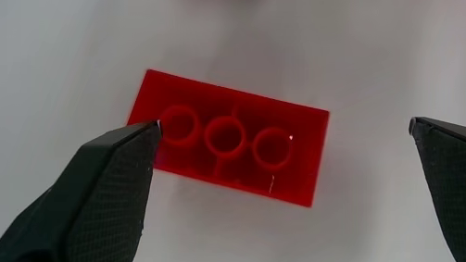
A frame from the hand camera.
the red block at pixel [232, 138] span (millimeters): 62
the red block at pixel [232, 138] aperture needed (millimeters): 30
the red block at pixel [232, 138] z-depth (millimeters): 116
